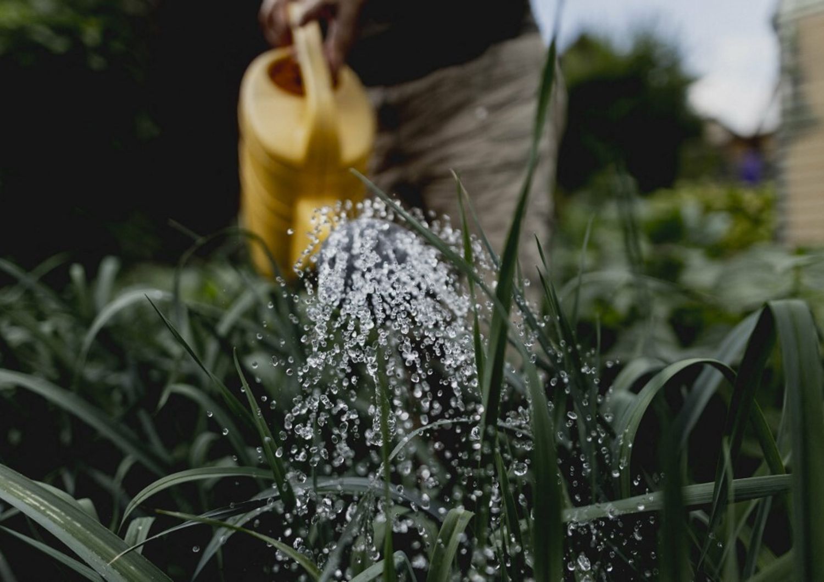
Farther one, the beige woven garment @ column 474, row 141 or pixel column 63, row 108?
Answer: pixel column 63, row 108
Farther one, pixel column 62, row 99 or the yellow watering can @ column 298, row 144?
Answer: pixel column 62, row 99
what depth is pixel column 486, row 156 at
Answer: approx. 4.5 feet
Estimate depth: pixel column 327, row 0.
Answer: approx. 4.2 feet
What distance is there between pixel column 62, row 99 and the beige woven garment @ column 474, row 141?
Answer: approx. 3.2 feet
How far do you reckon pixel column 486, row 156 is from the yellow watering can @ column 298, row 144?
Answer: approx. 1.0 feet
